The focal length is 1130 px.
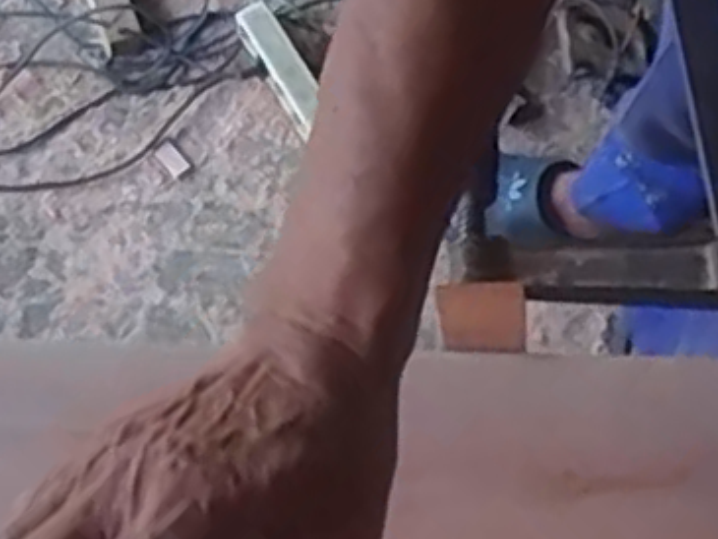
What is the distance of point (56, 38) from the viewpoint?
53.78 inches

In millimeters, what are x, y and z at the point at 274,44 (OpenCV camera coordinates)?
(-101, -268, 1321)

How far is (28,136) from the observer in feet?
4.385

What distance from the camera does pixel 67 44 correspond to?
4.482 ft

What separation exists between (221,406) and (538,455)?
8.00 inches

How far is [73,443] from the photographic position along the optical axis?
0.483 metres

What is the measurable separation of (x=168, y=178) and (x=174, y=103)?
0.324ft

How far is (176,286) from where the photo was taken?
1.277 meters

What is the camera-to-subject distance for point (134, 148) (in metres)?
1.338

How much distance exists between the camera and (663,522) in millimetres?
488

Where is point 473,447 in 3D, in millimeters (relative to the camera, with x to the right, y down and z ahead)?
(49, 75, 494)

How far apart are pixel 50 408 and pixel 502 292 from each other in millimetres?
208

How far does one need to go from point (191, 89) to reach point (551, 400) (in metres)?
0.942

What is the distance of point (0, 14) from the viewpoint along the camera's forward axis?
1.389 metres

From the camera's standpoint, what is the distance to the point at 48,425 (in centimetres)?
48.8

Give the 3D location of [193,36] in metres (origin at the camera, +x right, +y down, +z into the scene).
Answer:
(-0.207, -0.292, 1.387)
